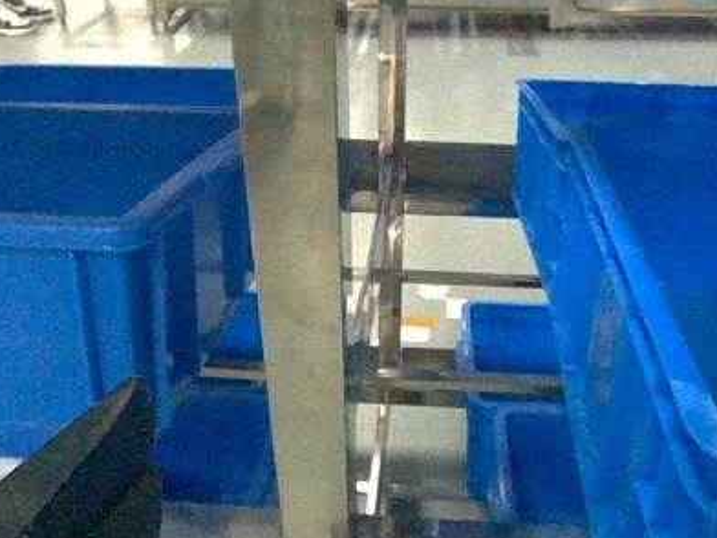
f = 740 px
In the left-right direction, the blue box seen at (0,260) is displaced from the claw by 24 cm left.
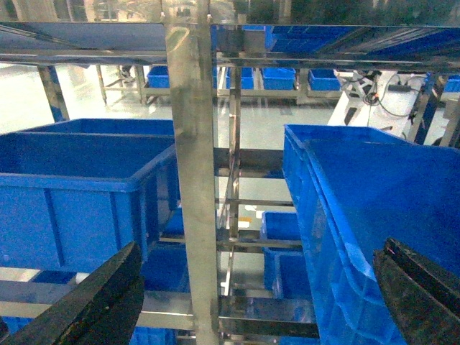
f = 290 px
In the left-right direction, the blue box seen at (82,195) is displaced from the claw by 24 cm left.
